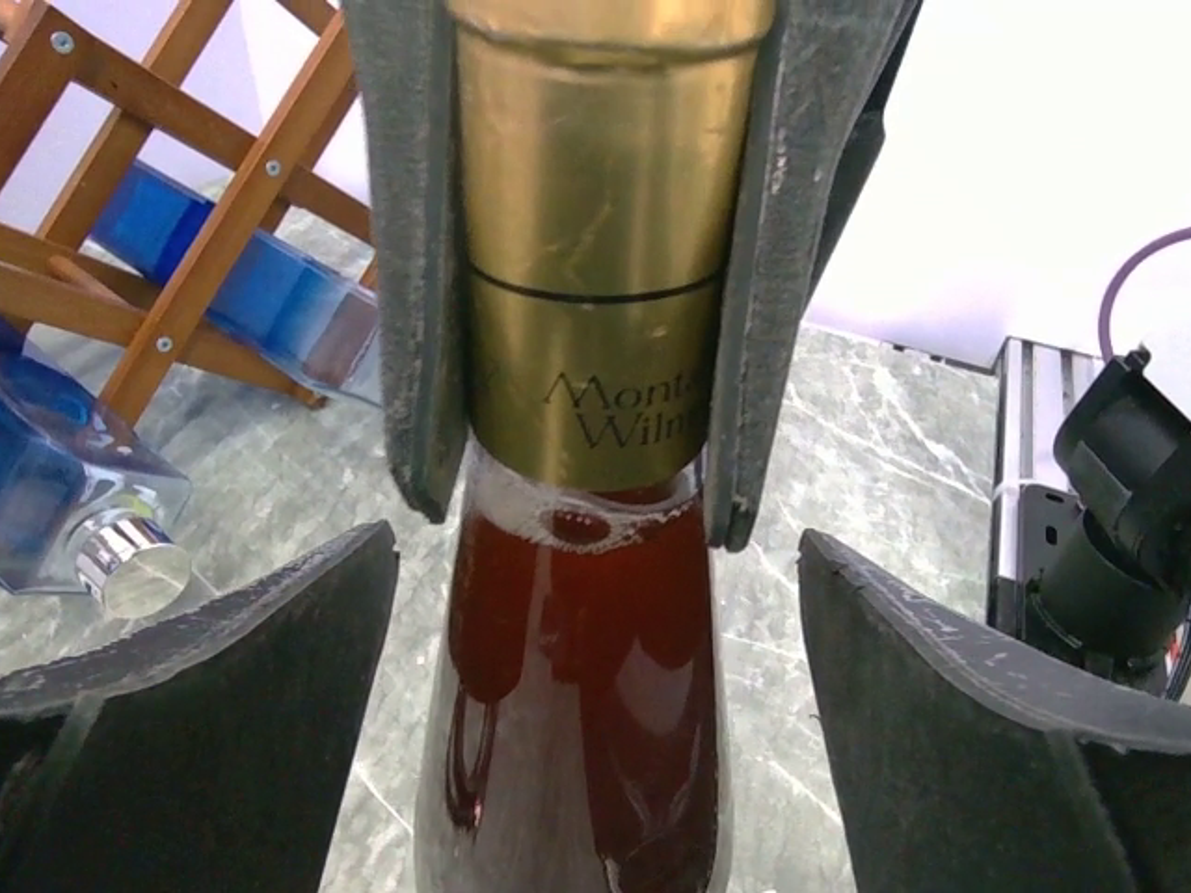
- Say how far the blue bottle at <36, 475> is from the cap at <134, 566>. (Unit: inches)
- 2.1 inches
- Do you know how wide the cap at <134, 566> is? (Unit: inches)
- 1.5 inches
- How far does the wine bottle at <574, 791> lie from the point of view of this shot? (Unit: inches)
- 4.2 inches
